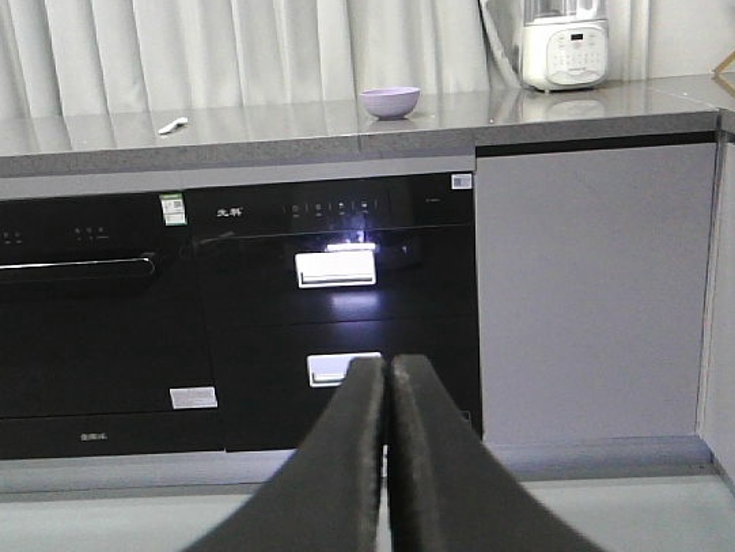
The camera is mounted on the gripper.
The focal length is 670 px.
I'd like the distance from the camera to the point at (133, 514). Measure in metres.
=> 1.603 metres
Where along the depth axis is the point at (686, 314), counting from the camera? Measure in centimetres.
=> 140.6 centimetres
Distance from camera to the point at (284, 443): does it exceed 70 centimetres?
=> yes
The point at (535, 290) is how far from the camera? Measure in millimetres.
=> 1406 millimetres
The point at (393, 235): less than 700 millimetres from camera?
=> no
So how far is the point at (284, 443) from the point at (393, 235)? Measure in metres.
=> 0.566 metres
